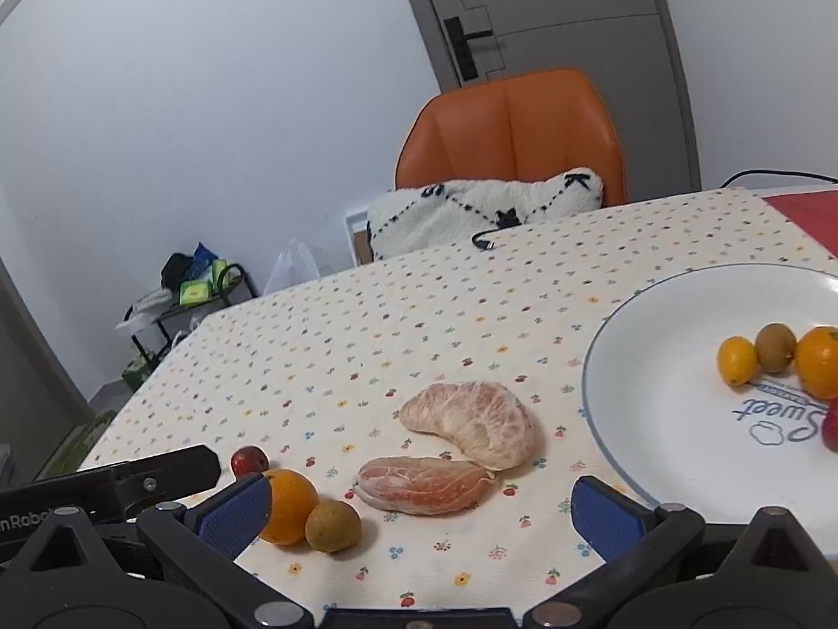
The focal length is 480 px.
> What's the distance between the red fruit @ (x=248, y=459) and the small yellow fruit @ (x=735, y=359)? Don't use digits.
twenty-nine centimetres
> What's the distance between the white plate @ (x=689, y=439) and the peeled pomelo segment @ (x=400, y=485)? Don't use digits.
fifteen centimetres
> Work out how far the small yellow fruit @ (x=735, y=359) is from the camera's viewpoint. Don't use digits.
twenty-one centimetres
> Measure the peeled pomelo segment @ (x=400, y=485) for me, longest side. Don't use digits.
seven centimetres
